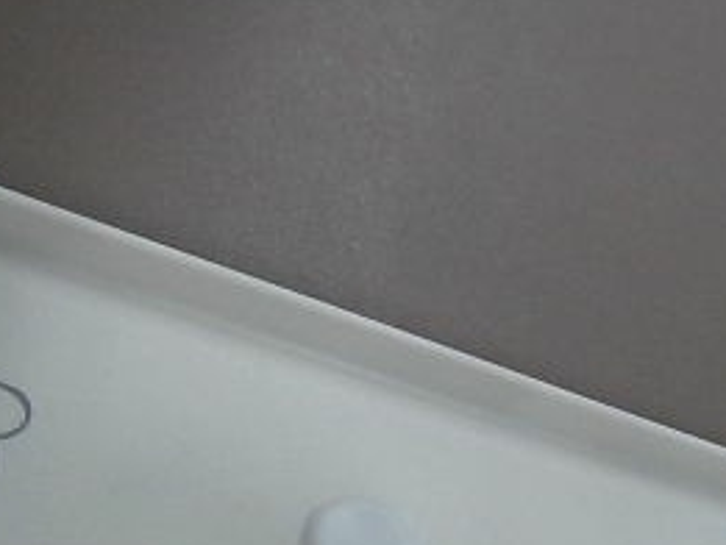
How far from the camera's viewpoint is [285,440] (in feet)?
0.95

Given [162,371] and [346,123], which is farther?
[346,123]

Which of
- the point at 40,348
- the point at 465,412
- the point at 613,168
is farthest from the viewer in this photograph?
the point at 613,168

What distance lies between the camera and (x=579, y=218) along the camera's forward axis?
1.133ft

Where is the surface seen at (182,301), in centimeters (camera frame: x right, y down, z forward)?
(-4.0, 0.7, 28.8)

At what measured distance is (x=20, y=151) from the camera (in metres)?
0.29

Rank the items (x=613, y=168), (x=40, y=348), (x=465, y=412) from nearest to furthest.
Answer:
1. (x=40, y=348)
2. (x=465, y=412)
3. (x=613, y=168)

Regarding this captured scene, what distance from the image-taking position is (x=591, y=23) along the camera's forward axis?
366 mm

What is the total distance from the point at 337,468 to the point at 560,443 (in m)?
0.06

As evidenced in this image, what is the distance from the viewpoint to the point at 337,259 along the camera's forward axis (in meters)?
0.31

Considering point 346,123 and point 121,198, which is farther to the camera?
point 346,123

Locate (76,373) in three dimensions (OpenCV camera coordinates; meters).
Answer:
(-0.060, 0.022, 0.274)

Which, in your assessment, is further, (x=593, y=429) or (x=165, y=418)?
(x=593, y=429)

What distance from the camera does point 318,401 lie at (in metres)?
0.30

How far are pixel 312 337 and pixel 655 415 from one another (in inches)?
3.93

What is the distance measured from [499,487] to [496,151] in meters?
0.09

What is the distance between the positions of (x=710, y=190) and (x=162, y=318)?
0.553ft

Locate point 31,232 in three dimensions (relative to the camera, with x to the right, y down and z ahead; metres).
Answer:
(-0.069, -0.008, 0.276)

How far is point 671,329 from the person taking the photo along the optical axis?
34.8 centimetres

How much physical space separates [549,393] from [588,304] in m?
0.03

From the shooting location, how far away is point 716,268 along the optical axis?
0.36m

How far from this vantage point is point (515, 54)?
13.84 inches

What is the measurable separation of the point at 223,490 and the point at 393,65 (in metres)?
0.12
